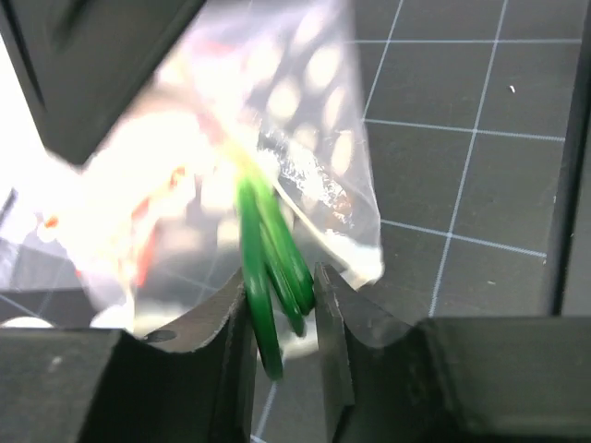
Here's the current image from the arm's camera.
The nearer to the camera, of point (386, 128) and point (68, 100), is point (68, 100).
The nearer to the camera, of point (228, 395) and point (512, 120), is point (228, 395).
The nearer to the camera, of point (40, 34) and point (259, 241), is point (40, 34).
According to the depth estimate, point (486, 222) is 30.1 centimeters from the camera.
